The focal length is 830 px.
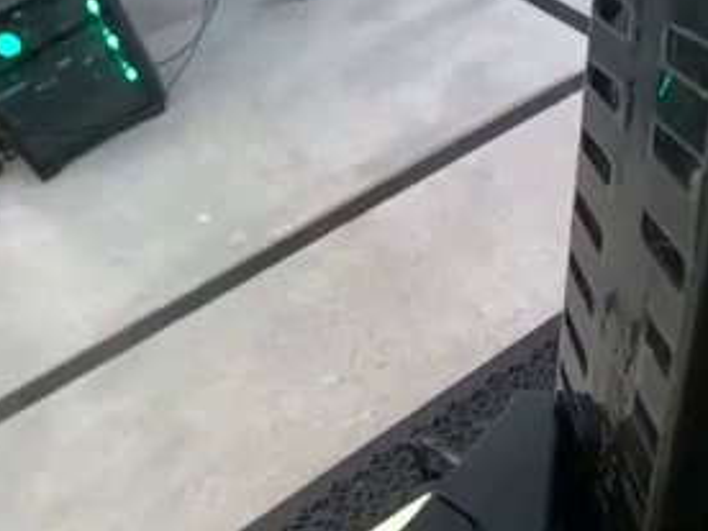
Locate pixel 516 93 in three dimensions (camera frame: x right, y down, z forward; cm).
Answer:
(46.8, -49.0, 233.8)

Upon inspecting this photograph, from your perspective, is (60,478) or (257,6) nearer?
(60,478)

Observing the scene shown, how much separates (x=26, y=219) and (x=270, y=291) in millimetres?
923

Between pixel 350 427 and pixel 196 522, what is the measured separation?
343mm

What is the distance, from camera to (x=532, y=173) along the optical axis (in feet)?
6.83

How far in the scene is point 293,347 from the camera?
1.90 m

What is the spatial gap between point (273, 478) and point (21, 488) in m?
0.57

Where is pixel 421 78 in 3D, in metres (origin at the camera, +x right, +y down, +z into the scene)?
(0.213, -0.565, 2.522)

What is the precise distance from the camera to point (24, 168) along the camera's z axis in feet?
9.12

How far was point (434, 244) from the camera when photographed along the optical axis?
2001 mm

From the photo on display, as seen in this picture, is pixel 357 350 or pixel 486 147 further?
pixel 486 147

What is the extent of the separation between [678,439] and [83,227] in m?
2.52

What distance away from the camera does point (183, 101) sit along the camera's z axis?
2.79 m

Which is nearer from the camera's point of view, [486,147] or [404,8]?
[486,147]

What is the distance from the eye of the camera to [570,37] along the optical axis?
8.093 feet

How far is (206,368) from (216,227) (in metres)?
0.49

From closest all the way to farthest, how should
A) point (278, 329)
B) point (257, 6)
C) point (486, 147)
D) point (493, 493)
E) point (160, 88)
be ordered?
1. point (493, 493)
2. point (278, 329)
3. point (486, 147)
4. point (160, 88)
5. point (257, 6)

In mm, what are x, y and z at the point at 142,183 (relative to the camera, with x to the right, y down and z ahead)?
(-601, -237, 2539)

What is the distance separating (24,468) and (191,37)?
1.70 metres

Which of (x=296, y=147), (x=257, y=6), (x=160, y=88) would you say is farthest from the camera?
(x=257, y=6)

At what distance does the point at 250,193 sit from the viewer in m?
2.35

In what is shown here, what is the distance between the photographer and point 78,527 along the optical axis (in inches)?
68.33

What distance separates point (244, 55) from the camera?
2.91 metres
